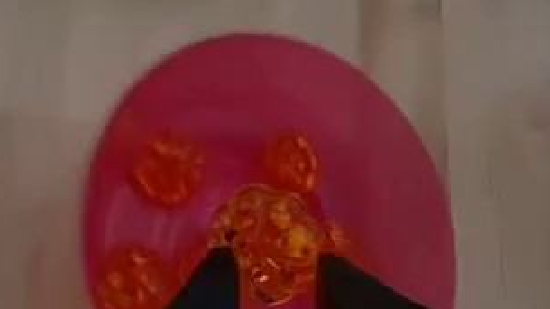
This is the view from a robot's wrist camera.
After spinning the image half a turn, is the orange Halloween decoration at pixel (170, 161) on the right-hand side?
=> Yes
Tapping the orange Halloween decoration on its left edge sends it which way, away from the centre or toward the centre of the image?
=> Toward the centre
